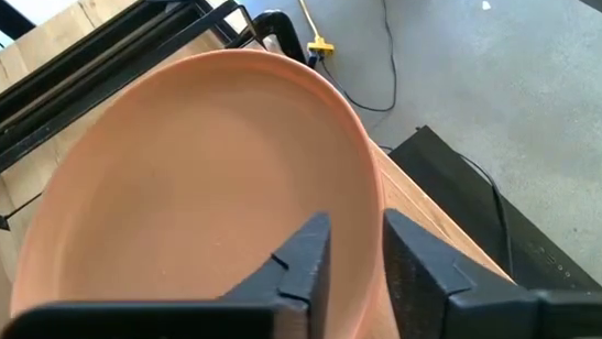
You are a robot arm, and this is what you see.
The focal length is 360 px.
In this image, the depth of the surface at [537, 245] is roughly 59.3cm.
Of the pair the surface at [493, 133] and the surface at [467, 197], the one farther out is the surface at [493, 133].
Out of the surface at [273, 170] and the surface at [547, 62], the one further from the camera is the surface at [547, 62].
The distance separating the surface at [273, 170] and the surface at [559, 30] is roughly 156.6cm.
